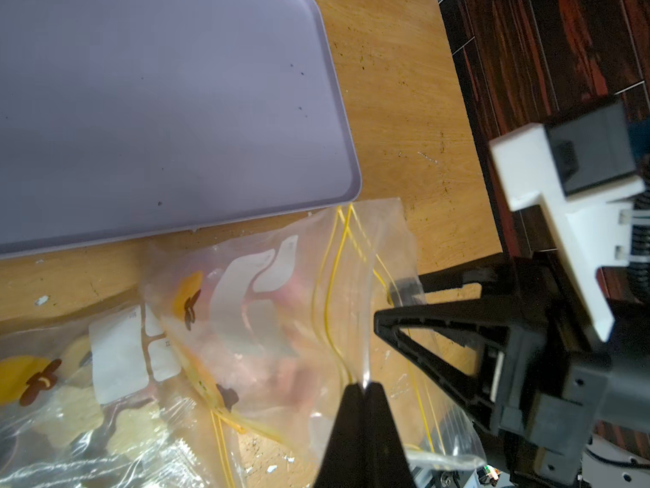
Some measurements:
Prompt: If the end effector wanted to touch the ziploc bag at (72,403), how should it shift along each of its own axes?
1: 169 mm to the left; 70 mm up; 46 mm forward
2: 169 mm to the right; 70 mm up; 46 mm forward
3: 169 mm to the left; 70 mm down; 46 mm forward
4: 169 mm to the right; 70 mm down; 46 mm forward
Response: 3

